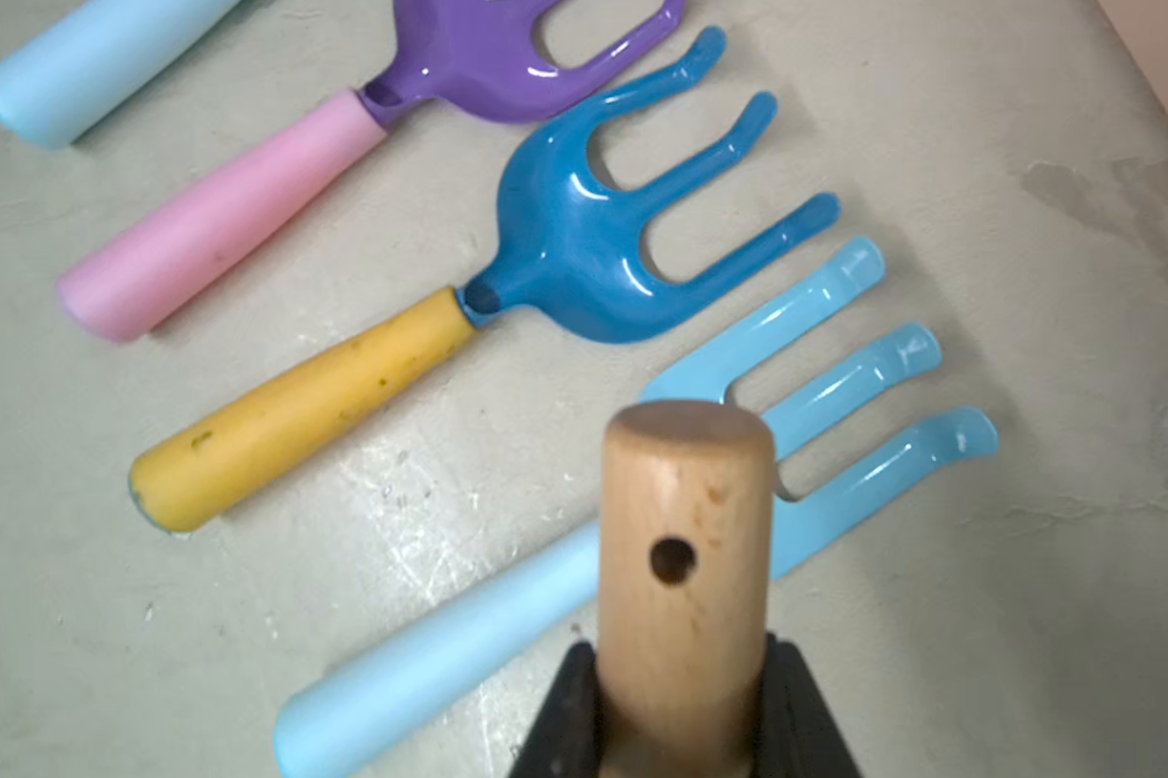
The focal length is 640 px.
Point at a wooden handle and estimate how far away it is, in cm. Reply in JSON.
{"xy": [688, 456], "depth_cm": 7.0}
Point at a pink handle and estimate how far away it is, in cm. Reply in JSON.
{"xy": [147, 273], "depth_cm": 19.3}
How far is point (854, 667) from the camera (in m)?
0.191
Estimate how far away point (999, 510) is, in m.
0.195
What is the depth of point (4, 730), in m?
0.197
